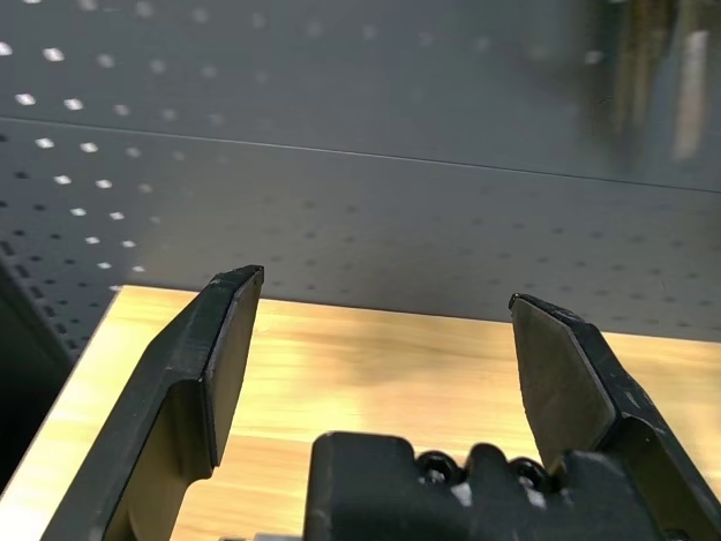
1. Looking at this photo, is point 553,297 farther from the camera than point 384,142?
yes
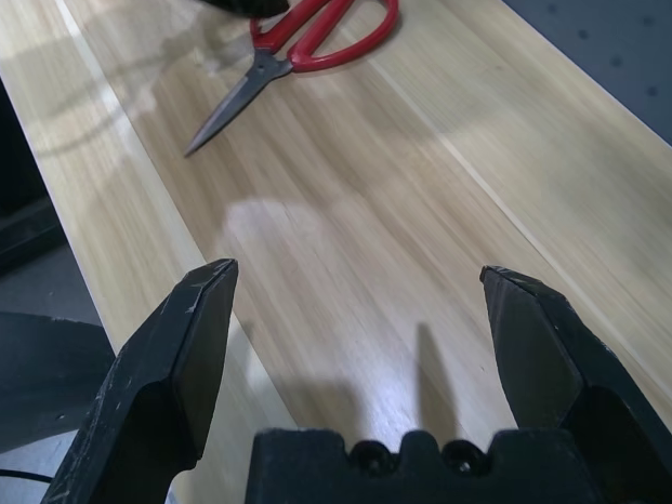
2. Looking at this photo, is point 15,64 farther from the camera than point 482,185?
yes
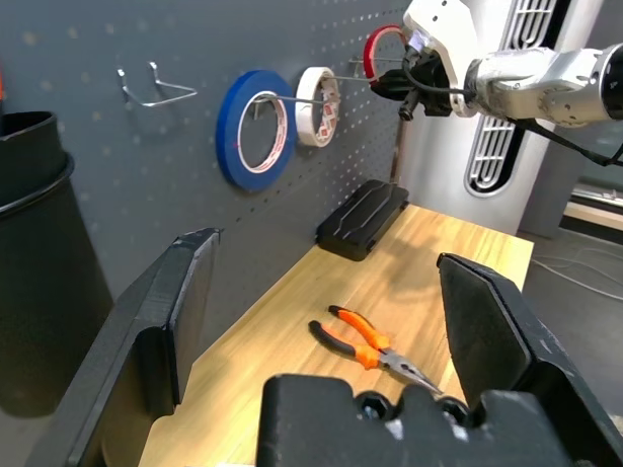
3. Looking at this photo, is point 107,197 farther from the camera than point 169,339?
yes
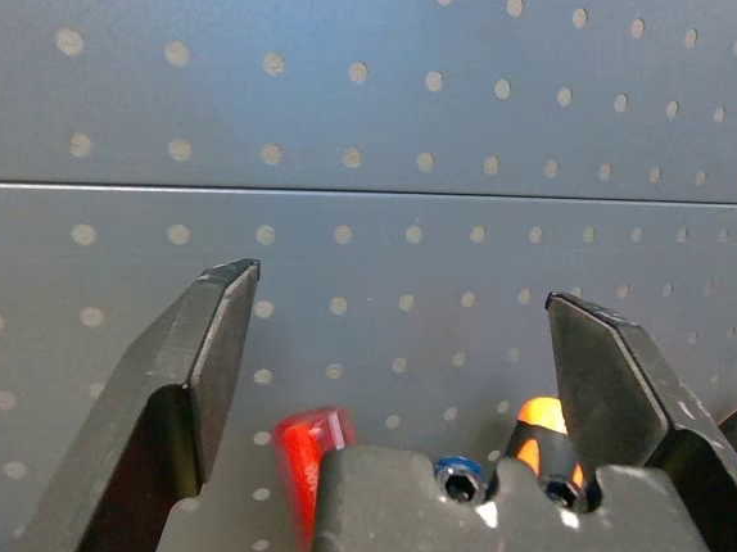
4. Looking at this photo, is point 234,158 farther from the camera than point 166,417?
yes
